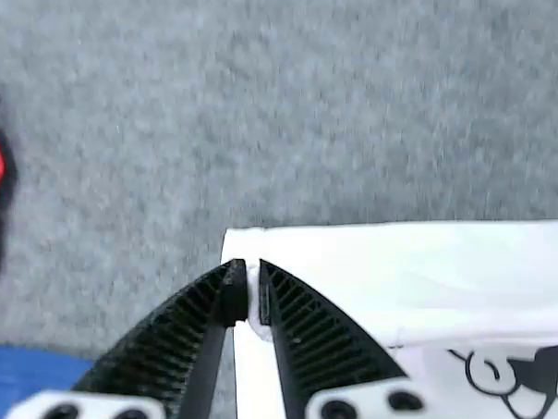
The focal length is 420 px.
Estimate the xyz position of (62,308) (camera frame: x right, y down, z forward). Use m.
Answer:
(-0.112, 0.051, 0.216)

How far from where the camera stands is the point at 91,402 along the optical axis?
0.072 m

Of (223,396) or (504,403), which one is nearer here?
(504,403)

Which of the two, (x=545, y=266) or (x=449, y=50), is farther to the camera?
(x=449, y=50)

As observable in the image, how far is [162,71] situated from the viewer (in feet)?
0.731

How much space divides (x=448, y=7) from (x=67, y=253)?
23.5cm

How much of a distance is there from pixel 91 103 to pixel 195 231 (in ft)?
0.294

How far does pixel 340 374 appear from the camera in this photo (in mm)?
85

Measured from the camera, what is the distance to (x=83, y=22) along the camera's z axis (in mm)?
227

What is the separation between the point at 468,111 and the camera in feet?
0.704

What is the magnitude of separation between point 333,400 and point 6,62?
24.9 centimetres

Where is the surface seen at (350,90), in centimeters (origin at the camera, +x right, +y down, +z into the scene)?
(3.7, -6.1, 21.8)

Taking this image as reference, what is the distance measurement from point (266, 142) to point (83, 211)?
0.102 metres

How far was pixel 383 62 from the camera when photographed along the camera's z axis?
21.8cm

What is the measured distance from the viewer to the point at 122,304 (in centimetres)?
21.5

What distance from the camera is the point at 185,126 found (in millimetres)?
220

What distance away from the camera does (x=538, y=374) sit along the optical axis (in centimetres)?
17.8

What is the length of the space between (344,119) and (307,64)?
3.5 centimetres

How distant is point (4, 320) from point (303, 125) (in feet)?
0.609

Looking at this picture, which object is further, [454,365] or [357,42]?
[357,42]

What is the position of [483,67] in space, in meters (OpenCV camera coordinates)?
(0.103, -0.072, 0.216)
